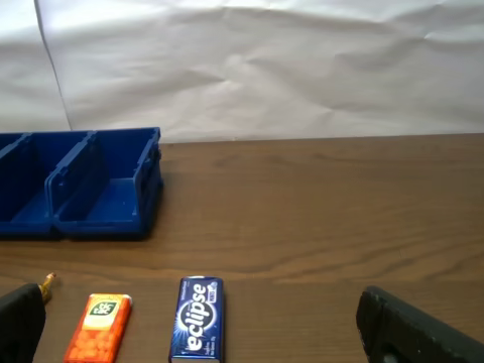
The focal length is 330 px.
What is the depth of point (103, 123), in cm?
60.3
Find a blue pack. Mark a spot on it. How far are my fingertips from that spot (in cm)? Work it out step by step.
Where the fingertips would meet: pixel (204, 286), depth ~ 9.9 cm
Blue pack: pixel (197, 322), depth ~ 25.6 cm
Forward = object depth - fingertip depth = 25.6 - 9.9 = 15.7 cm
Right of the fingertips ~ -0.5 cm
Down from the fingertips ~ 7.6 cm
Distance = sqrt(forward**2 + right**2 + down**2) = sqrt(15.7**2 + (-0.5)**2 + 7.6**2) = 17.4 cm
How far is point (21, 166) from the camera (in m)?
0.452
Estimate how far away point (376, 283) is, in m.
0.311
